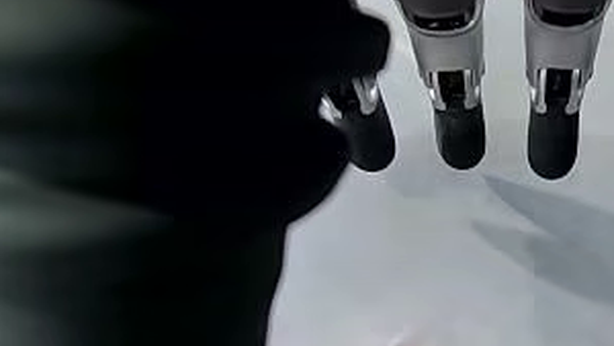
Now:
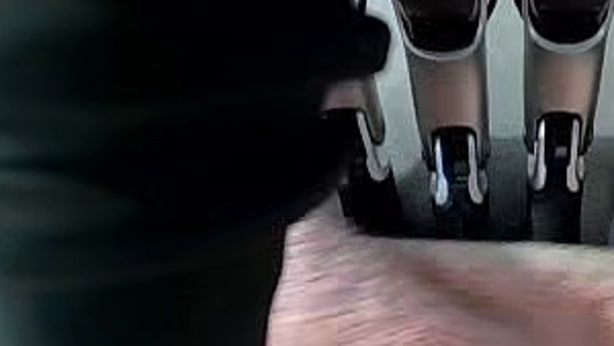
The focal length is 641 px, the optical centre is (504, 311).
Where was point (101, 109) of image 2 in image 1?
on the gripper
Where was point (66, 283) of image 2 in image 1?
on the gripper
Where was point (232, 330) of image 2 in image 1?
on the gripper
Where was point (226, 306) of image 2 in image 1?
on the gripper
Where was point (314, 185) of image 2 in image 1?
on the gripper
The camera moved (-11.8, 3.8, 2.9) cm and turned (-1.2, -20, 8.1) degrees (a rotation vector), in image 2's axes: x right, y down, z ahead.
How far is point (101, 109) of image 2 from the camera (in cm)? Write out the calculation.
Match in image 1: it moves with the camera, so can't triangulate
Depth by eye ~ 4.7 cm
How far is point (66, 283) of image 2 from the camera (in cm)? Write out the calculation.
Match in image 1: it moves with the camera, so can't triangulate
Depth by eye ~ 5.2 cm
